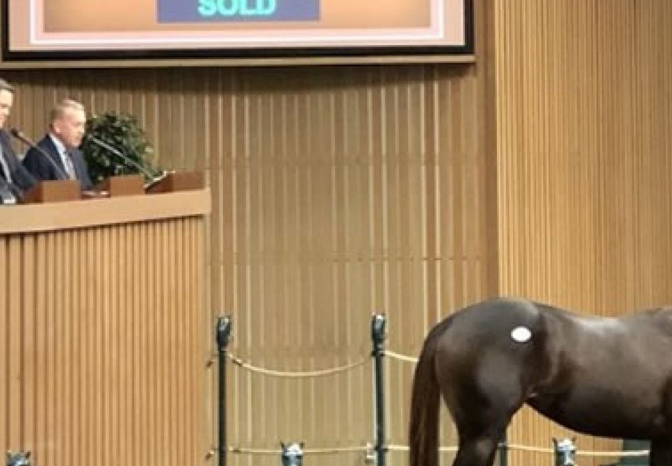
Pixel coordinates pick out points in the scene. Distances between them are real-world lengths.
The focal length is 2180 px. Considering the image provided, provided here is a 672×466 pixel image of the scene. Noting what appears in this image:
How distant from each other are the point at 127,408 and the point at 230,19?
11.4 feet

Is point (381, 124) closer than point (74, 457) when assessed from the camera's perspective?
No

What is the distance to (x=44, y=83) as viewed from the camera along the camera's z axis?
1325 centimetres

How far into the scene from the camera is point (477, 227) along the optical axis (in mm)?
13580

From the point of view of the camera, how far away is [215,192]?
1366 cm

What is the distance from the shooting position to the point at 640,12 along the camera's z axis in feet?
51.4

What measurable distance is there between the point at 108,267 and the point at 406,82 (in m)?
3.78

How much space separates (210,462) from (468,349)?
13.3 ft

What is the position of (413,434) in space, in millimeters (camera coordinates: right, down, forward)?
(360, 931, 10087)

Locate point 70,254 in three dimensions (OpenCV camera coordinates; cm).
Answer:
(-120, 10, 989)

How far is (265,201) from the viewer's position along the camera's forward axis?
1368 cm

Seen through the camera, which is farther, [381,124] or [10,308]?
[381,124]

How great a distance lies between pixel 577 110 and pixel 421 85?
171cm

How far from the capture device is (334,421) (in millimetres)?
13697

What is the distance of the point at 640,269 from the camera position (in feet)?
51.2

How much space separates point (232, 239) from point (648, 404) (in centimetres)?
424

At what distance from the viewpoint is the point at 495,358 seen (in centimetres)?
984

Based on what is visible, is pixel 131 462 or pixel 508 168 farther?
pixel 508 168

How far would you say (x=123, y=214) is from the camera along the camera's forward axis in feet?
33.8

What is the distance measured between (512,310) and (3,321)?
89.6 inches

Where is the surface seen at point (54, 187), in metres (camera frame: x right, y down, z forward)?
(-1.25, -0.20, 9.77)
